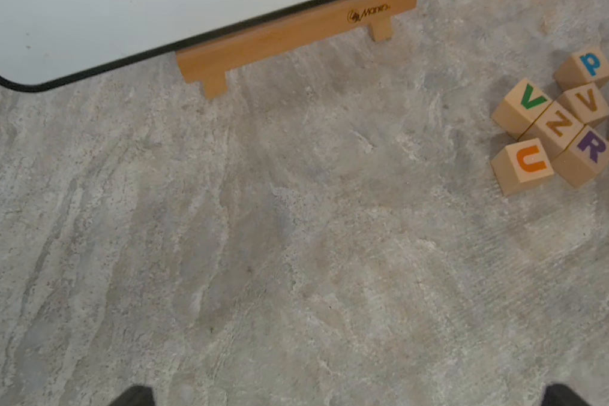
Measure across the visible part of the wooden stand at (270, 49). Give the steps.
Real size ≈ 18.9 cm
Edge pixels: (183, 78), (416, 3)
Size in the image = sqrt((416 - 183)^2 + (78 - 3)^2) = 245 px
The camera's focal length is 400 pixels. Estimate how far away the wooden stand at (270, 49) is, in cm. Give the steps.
Distance from the camera = focal length * real size / size in the image = 400 * 18.9 / 245 = 30.9 cm
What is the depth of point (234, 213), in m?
0.305
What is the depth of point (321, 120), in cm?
33.8
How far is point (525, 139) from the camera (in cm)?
33.9
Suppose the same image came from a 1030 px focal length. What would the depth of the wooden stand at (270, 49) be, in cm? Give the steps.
Distance from the camera = focal length * real size / size in the image = 1030 * 18.9 / 245 = 79.5 cm
